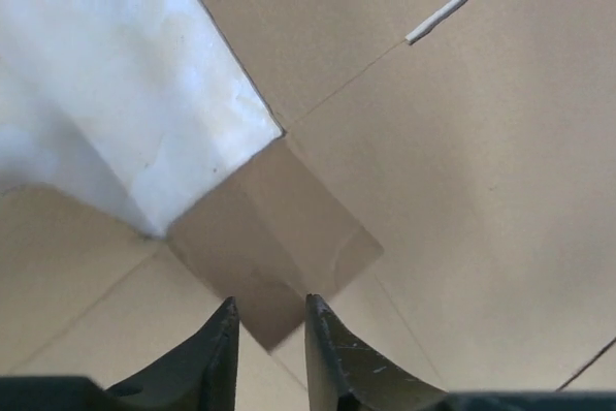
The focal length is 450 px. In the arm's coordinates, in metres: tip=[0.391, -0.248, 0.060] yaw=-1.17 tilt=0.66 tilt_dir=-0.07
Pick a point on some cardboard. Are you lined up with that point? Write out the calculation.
Cardboard: pixel (268, 240)
Going straight down, the gripper lands at: (244, 271)
Error right in the image ~ 0.010 m
Error up in the image ~ 0.012 m
Image right, in the arm's axes = (cos(yaw), sin(yaw)) = (cos(-1.17), sin(-1.17)) = (0.390, -0.921)
Image up, in the arm's axes = (-sin(yaw), cos(yaw)) = (0.921, 0.390)
Move = error right * image right + error up * image up = 0.010 * (0.390, -0.921) + 0.012 * (0.921, 0.390) = (0.015, -0.005) m
Goal = tip + move = (0.391, -0.248) + (0.015, -0.005) = (0.406, -0.253) m
Length of the move = sqrt(0.015**2 + (-0.005)**2) = 0.016 m
Lined up (within 0.02 m)? 0.016 < 0.02, so yes
